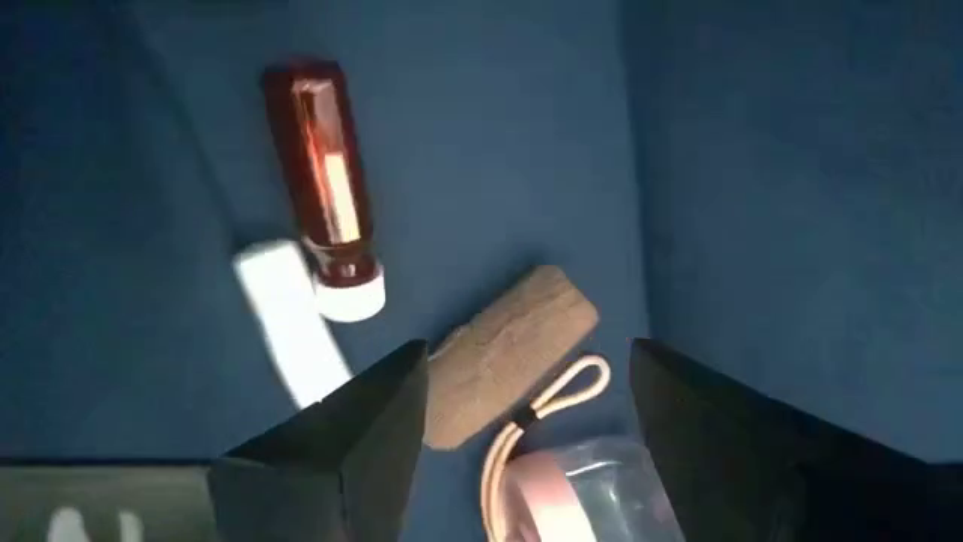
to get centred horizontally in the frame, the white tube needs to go right.
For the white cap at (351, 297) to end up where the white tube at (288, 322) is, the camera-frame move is 2.7 cm to the left, 1.1 cm down and 0.1 cm back.
